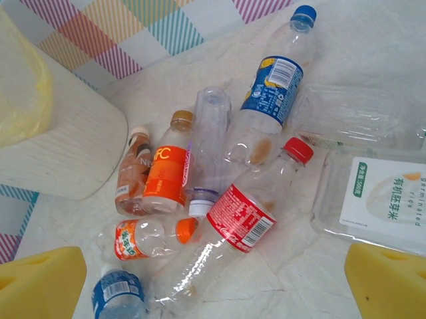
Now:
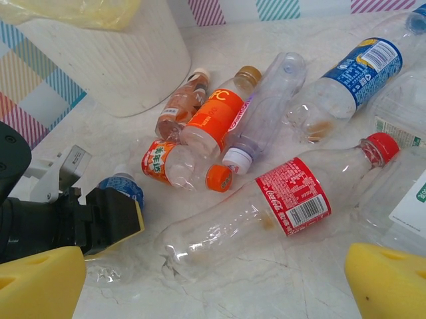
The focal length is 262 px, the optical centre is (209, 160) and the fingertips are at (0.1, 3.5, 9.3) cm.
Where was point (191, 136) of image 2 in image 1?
[151, 206]
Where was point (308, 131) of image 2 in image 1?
[252, 165]
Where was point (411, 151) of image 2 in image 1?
[336, 152]
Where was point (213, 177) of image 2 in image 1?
[182, 232]
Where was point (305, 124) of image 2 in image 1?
[246, 161]
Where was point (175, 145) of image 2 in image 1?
[136, 222]
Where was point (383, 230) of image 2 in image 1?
[341, 235]
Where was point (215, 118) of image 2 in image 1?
[166, 180]
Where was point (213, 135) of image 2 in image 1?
[171, 196]
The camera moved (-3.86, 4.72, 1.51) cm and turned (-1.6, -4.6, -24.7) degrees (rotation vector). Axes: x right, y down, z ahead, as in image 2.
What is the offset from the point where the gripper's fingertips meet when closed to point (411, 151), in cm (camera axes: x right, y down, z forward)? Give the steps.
Match in image 1: (336, 152)
Lens distortion: small
Corrected for the turn = (336, 152) rotated by (1.6, 4.6, 24.7) degrees = (355, 205)
Disparity in x = 355 - 411 = -56 px
Pixels from centre = 355 - 209 = 146 px
Depth = (focal length * move right - pixels from centre * move ahead) / disparity = (262 * (-3.86) - 146 * 1.51) / (-56) = (-1011.32 - 220.46) / (-56) = -1231.78 / (-56) = 22.0 cm
Right of the camera: about 17.2 cm
Down from the camera: about -0.8 cm
From the fingertips = (right, down, depth) - fingertips = (17.2, -0.8, 22.0) - (0.1, 3.5, 9.3) = (17.1, -4.3, 12.7) cm
If I closed now, would that point be between the fingertips? no
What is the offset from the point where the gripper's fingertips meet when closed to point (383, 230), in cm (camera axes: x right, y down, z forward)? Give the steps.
Match in image 1: (341, 235)
Lens distortion: small
Corrected for the turn = (341, 235) rotated by (1.6, 4.6, 24.7) degrees = (322, 284)
Disparity in x = 322 - 383 = -61 px
Pixels from centre = 322 - 209 = 113 px
Depth = (focal length * move right - pixels from centre * move ahead) / disparity = (262 * (-3.86) - 113 * 1.51) / (-61) = (-1011.32 - 170.63) / (-61) = -1181.95 / (-61) = 19.4 cm
Right of the camera = (x - centre x) * depth / focal length = (383 - 209) * 19.4 / 262 = 12.9 cm
Down from the camera = (y - centre y) * depth / focal length = (230 - 160) * 19.4 / 262 = 5.2 cm
From the fingertips = (right, down, depth) - fingertips = (12.9, 5.2, 19.4) - (0.1, 3.5, 9.3) = (12.8, 1.7, 10.1) cm
If I closed now, would that point be between the fingertips? no
